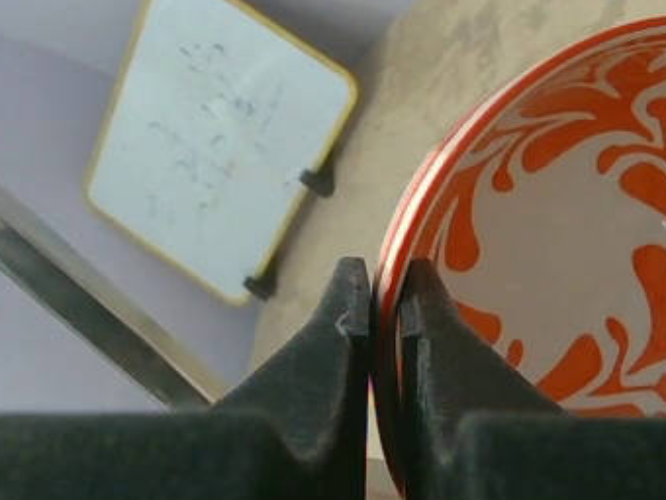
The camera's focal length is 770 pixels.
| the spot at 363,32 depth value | 68.8 centimeters |
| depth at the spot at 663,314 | 16.6 centimeters |
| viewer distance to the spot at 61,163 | 83.8 centimeters |
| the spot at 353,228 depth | 62.2 centimeters |
